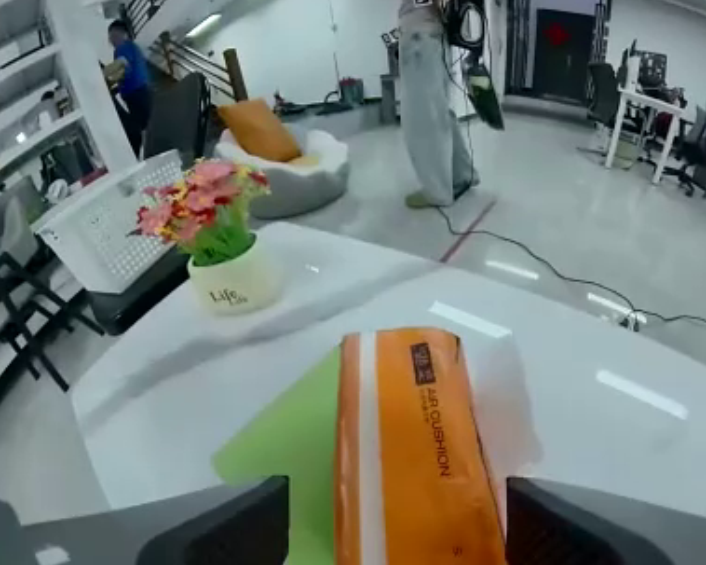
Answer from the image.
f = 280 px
Query: Of the box @ (421, 489) and pixel (297, 138), which has the smaller depth?
Result: The box @ (421, 489) is the nearer one.
Query: Of pixel (164, 289) and pixel (518, 280), which has the smaller depth?
Result: Pixel (164, 289) is the nearer one.
Query: Of pixel (636, 176) and pixel (503, 265), which has the smaller depth?
Result: Pixel (503, 265) is the nearer one.
